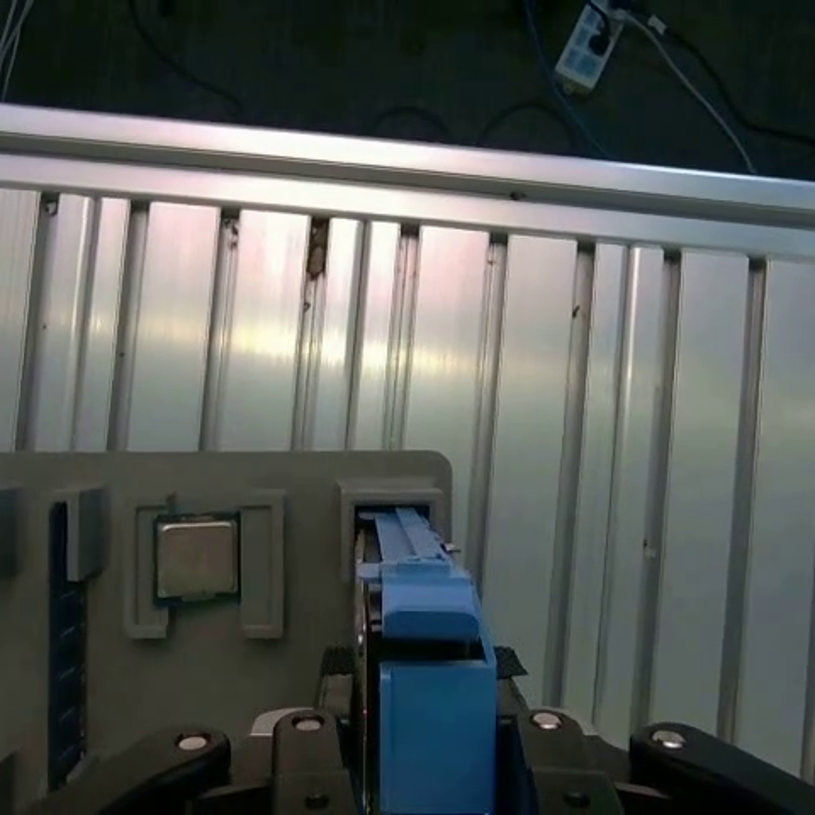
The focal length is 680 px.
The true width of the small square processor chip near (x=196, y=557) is 3.2 cm.
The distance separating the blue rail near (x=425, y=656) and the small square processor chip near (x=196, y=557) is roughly 16.7 cm.
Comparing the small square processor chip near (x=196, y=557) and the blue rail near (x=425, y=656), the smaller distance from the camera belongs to the blue rail.
